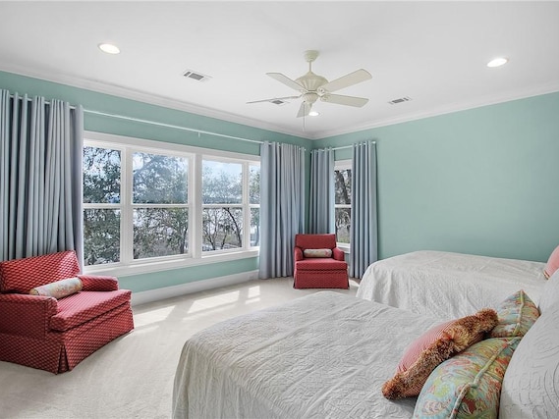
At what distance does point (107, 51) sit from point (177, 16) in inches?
36.8

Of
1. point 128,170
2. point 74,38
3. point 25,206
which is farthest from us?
point 128,170

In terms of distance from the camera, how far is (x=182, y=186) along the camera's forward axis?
4410mm

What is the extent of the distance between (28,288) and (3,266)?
27 centimetres

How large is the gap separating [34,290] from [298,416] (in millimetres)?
2625

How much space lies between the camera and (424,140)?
4491 mm

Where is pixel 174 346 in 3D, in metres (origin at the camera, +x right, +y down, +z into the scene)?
(-0.95, 1.24, 2.73)

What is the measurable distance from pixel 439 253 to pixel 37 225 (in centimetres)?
450

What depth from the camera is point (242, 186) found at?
5167 millimetres

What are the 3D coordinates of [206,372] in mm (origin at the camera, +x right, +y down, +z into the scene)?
(-328, 735, 1367)

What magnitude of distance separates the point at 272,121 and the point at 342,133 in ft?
4.40

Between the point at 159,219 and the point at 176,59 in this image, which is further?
the point at 159,219

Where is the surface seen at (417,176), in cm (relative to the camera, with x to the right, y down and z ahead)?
(208, -50, 461)

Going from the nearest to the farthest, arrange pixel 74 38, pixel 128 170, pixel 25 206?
pixel 74 38 → pixel 25 206 → pixel 128 170

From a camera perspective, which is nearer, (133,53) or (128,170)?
(133,53)

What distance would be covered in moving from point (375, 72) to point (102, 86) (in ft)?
9.96

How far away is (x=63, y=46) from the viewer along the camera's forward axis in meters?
2.62

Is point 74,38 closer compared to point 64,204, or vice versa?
point 74,38

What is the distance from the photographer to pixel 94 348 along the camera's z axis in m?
2.60

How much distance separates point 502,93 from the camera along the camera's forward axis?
146 inches

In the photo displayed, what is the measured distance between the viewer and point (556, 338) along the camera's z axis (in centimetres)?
79

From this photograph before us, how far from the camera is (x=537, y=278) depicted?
2.59 metres

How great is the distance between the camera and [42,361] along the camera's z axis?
2.31 meters
